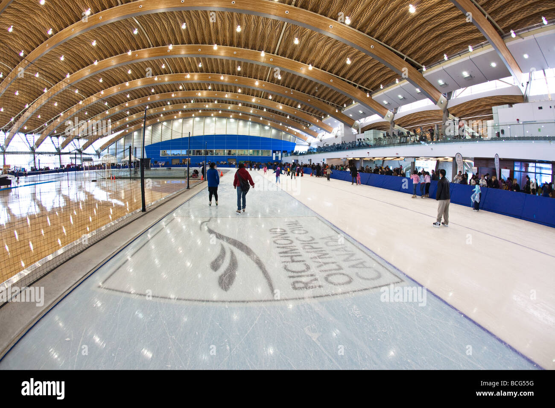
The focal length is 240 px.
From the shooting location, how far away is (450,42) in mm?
18344

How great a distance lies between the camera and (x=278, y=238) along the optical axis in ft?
18.0

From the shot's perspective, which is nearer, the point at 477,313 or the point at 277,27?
the point at 477,313

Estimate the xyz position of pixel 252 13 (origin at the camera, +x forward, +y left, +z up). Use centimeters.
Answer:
(1669, 171, 1328)

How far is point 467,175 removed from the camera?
1323 centimetres

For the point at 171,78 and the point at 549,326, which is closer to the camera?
the point at 549,326

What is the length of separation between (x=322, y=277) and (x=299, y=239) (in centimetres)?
189

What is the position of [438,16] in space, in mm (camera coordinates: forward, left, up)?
(16250, -10880, 12701)

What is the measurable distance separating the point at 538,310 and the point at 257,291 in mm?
3400

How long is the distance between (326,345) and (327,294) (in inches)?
37.7

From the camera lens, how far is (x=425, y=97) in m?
24.0

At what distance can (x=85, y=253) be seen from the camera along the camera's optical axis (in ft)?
14.4

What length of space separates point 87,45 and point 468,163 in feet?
131

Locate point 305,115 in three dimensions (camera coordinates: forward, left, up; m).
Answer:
(42.91, -5.00, 15.91)

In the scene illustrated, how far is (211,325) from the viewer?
2.43 m

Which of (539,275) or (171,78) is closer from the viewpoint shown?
(539,275)

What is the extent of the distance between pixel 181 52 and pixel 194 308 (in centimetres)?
2761

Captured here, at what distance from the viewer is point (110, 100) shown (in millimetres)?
39250

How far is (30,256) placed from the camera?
4383 millimetres

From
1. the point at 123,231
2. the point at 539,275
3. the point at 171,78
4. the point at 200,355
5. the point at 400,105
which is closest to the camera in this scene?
the point at 200,355

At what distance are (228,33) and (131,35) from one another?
9.23m

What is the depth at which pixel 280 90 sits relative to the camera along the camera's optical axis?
32531 mm

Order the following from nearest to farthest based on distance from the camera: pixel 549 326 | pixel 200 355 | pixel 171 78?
1. pixel 200 355
2. pixel 549 326
3. pixel 171 78
